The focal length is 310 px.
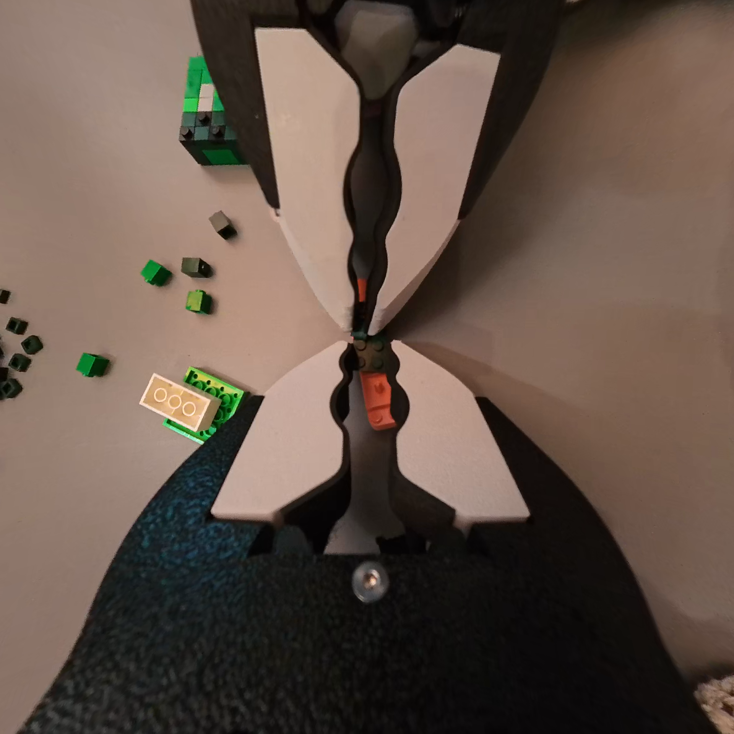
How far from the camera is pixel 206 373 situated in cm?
15.3

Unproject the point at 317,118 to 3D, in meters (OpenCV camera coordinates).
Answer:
(-0.014, -0.070, 0.086)

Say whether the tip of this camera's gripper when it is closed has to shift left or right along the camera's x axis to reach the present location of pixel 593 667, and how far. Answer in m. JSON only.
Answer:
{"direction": "right", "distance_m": 0.030}

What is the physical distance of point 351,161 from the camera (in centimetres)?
9.6

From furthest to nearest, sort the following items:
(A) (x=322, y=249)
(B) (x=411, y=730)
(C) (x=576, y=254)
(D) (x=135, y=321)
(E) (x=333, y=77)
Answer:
(D) (x=135, y=321)
(C) (x=576, y=254)
(A) (x=322, y=249)
(E) (x=333, y=77)
(B) (x=411, y=730)

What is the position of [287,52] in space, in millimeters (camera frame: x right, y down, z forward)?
(-20, -80, 79)

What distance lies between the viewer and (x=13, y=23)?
0.198 meters

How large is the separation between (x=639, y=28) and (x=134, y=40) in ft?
0.921

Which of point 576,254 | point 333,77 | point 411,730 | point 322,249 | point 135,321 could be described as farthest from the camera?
point 135,321

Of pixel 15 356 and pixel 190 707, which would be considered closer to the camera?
pixel 190 707

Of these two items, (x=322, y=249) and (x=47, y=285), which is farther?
(x=47, y=285)

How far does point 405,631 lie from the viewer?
0.044 metres

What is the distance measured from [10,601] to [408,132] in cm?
28.0

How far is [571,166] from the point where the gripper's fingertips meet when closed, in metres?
0.135

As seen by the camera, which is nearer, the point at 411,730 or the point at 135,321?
the point at 411,730

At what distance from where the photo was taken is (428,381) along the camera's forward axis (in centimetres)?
10.2

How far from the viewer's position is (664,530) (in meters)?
0.131

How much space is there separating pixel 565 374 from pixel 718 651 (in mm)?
124

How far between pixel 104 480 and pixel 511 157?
26.7 cm

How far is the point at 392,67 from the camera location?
100 mm

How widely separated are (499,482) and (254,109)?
0.115 metres

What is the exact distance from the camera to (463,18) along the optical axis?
0.259 ft

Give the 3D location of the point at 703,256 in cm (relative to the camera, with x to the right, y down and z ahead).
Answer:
(15.4, -5.1, 14.1)

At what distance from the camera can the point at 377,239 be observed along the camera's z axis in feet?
0.363

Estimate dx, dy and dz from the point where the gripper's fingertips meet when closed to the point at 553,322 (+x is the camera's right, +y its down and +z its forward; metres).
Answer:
(0.088, -0.012, 0.001)

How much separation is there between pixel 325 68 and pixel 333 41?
22 millimetres

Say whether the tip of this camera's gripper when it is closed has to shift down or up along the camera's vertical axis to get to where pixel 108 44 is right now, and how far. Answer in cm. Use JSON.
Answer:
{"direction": "up", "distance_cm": 18.8}
